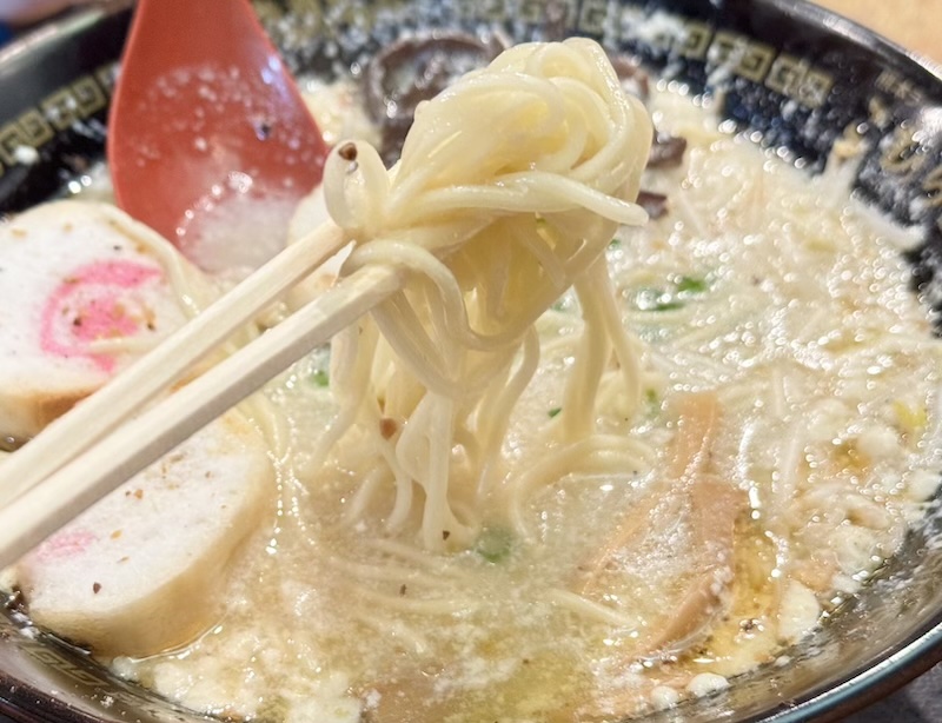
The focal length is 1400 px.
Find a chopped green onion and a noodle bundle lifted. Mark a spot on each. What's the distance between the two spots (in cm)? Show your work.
Chopped green onion: pixel (670, 294), depth ≈ 28.6 cm
Noodle bundle lifted: pixel (482, 272), depth ≈ 22.0 cm
Gap across the image ≈ 3.9 cm
Depth gap = 28.6 - 22.0 = 6.6 cm
Total distance = sqrt(gap across the image^2 + depth gap^2) = sqrt(3.9^2 + 6.6^2) = 7.7 cm
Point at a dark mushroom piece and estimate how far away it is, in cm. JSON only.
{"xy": [417, 79], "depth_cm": 32.6}
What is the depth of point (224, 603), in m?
0.234
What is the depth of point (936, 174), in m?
0.283
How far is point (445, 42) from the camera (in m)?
0.327
